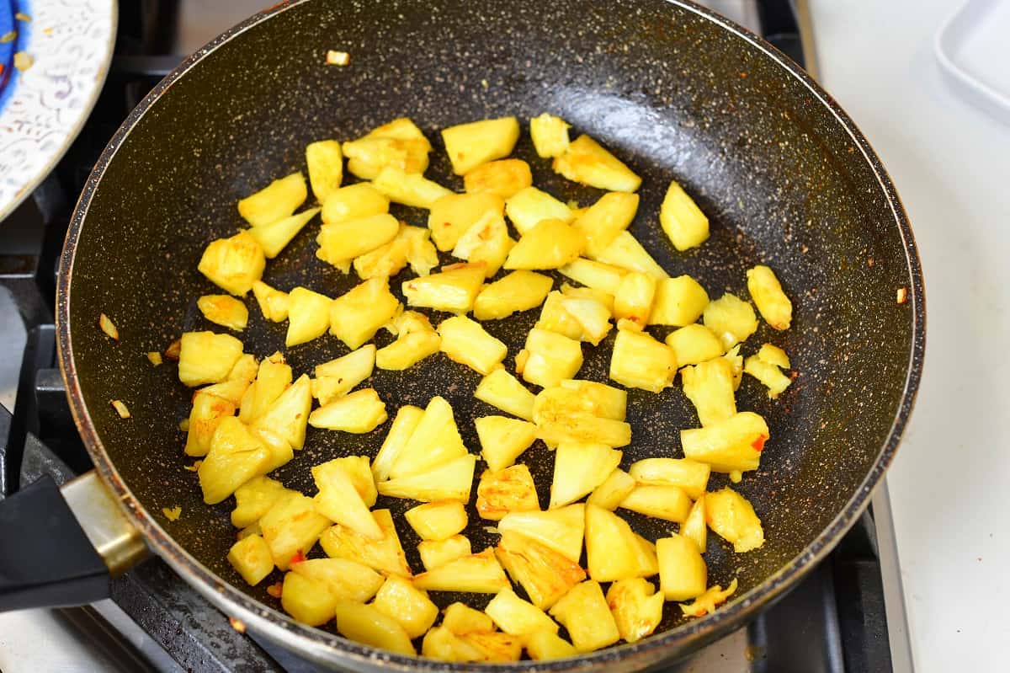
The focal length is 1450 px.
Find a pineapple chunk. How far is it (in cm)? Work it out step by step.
Pixel: (465, 575)
Edges: (414, 580), (504, 571)
Apparent size = sqrt((504 - 414)**2 + (580 - 571)**2) = 90 px
Actual size ~ 3.1 cm
Distance from the camera = focal length * actual size / apparent size = 1450 * 3.1 / 90 = 49.9 cm
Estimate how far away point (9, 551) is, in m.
0.44
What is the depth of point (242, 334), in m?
0.57
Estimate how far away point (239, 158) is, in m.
0.60
